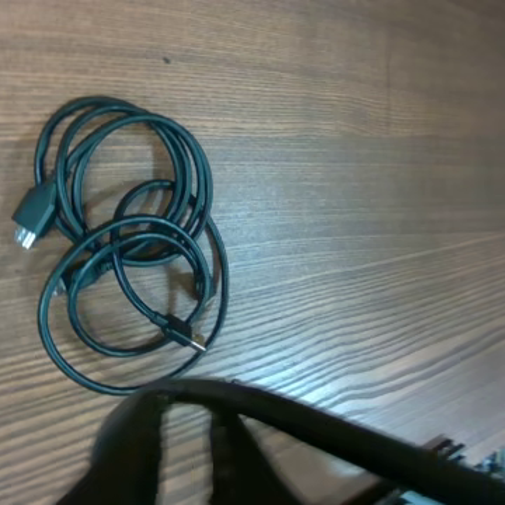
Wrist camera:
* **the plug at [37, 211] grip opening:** 2.2 centimeters
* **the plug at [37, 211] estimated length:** 3.9 centimeters
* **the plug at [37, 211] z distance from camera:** 26.0 centimeters
